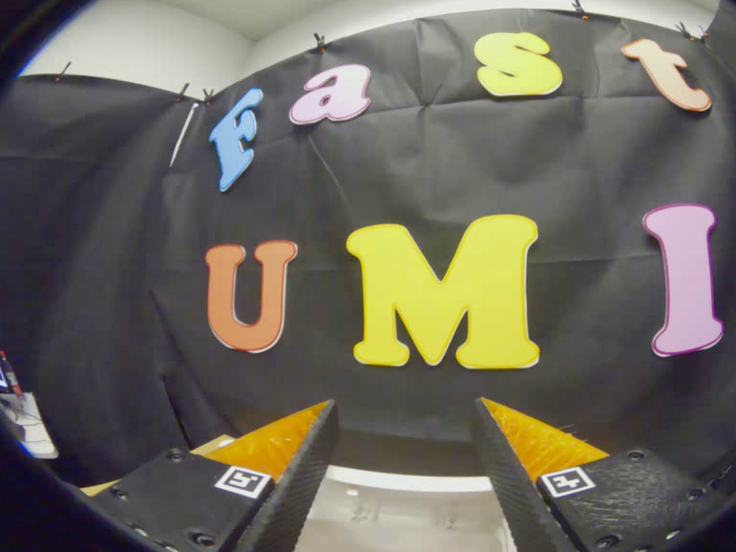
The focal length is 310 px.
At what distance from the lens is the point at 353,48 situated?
2.127 feet

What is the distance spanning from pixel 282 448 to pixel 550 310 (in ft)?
1.55

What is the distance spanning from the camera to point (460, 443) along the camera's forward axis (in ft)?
1.62

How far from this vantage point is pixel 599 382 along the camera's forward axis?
0.38m

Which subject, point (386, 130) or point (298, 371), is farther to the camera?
point (298, 371)

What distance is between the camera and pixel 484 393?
1.579 ft

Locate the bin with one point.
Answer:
(406, 529)

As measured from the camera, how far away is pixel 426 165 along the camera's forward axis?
21.19 inches

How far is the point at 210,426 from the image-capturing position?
794mm

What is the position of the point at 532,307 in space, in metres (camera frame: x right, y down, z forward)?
(0.269, 0.061, 0.447)

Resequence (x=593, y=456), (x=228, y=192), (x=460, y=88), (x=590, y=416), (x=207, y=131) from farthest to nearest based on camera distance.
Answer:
1. (x=207, y=131)
2. (x=228, y=192)
3. (x=460, y=88)
4. (x=590, y=416)
5. (x=593, y=456)

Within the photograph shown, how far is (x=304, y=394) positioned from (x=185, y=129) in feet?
3.92

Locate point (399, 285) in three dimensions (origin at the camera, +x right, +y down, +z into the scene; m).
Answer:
(0.057, 0.019, 0.552)

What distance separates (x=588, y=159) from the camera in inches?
15.76

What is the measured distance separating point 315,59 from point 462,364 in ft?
3.33

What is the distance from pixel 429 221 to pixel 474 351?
10.89 inches

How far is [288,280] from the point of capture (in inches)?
25.91

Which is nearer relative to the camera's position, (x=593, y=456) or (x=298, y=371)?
(x=593, y=456)
